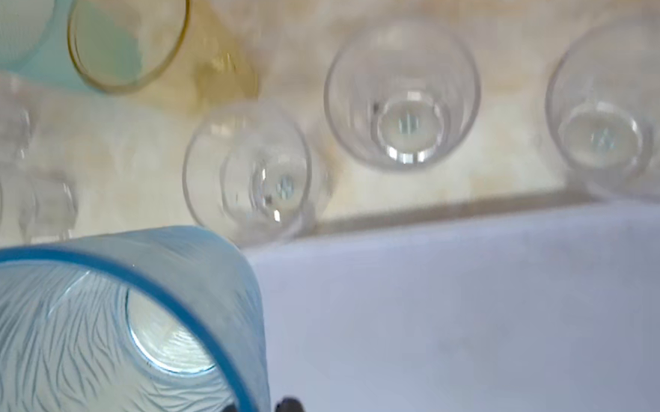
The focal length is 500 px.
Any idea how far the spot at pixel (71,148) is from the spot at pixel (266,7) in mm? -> 215
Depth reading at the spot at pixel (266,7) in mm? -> 396
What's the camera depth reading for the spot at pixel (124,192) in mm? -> 414
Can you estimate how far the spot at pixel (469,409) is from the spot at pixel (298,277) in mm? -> 132
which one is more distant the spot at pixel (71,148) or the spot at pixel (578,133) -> spot at pixel (71,148)
